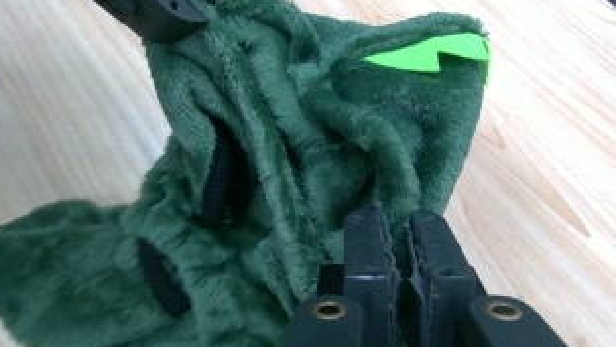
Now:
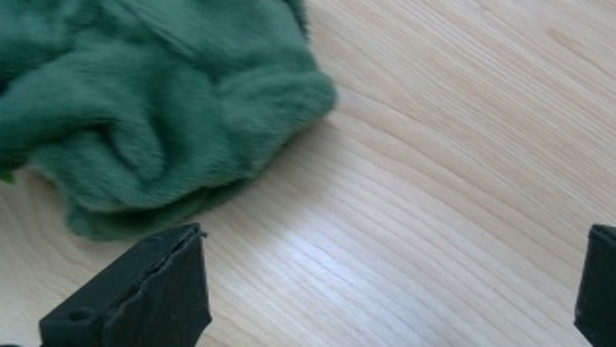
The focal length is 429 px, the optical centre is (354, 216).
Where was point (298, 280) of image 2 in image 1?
out of view
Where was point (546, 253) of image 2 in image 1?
out of view
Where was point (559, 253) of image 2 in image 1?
out of view
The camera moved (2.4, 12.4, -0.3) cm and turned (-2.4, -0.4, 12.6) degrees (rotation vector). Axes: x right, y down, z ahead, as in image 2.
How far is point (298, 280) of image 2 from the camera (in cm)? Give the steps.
Match in image 1: out of view, so can't triangulate
Depth by eye ≈ 15.9 cm
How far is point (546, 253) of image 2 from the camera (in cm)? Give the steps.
Match in image 1: out of view, so can't triangulate
Depth by eye ≈ 16.8 cm
